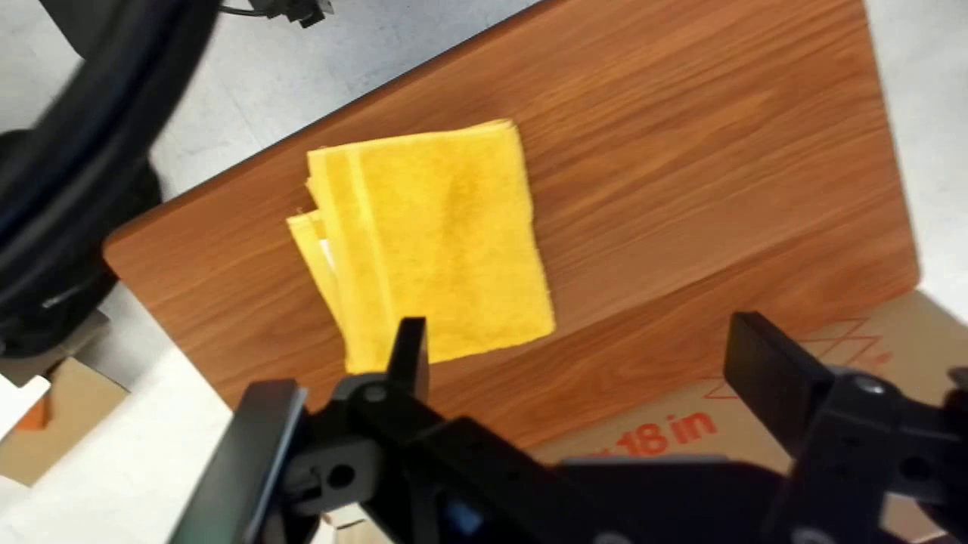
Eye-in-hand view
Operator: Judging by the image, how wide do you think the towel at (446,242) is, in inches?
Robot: Roughly 6.9 in.
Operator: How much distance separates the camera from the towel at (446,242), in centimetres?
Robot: It's about 41.0 cm away.
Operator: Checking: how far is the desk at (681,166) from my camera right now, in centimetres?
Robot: About 42.4 cm from the camera.
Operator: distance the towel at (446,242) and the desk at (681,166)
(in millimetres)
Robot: About 188 mm apart.
